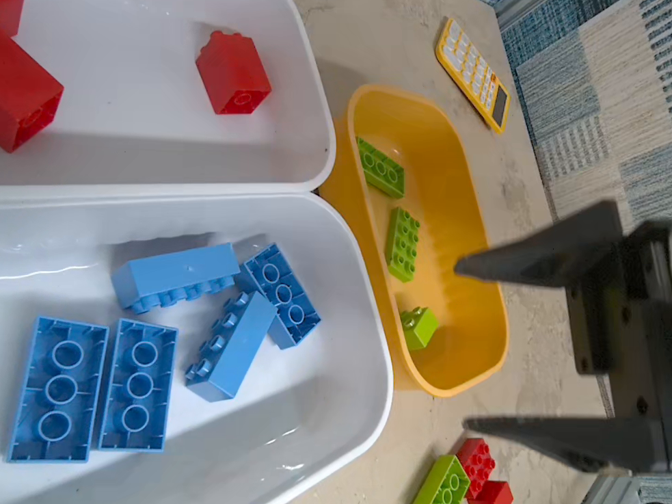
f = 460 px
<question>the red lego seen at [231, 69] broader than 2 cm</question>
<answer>Yes.</answer>
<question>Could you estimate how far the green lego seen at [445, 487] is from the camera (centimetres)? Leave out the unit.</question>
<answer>41.4</answer>
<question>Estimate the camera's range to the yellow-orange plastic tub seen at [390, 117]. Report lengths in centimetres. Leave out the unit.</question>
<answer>42.5</answer>
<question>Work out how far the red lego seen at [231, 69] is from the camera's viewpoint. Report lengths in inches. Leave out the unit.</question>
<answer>12.3</answer>
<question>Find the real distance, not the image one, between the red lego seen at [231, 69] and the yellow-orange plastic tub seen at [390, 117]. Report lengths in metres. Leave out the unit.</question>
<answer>0.159</answer>
